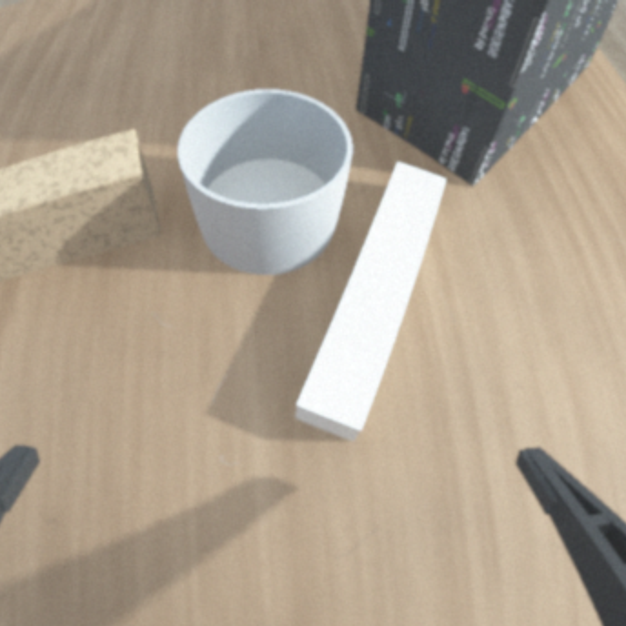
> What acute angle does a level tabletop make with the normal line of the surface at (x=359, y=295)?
90 deg.
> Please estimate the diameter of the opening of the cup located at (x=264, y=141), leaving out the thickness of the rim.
4.6 centimetres.
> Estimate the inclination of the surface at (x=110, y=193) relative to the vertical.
1 deg.
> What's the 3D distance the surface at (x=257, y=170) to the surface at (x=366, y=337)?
7.3 centimetres.
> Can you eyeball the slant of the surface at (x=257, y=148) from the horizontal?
86 deg.
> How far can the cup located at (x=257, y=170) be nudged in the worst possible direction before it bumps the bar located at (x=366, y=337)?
1.1 centimetres.
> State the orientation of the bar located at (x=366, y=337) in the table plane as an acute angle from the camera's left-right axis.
68 deg.
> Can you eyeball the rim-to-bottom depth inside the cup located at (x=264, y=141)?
2.9 centimetres.
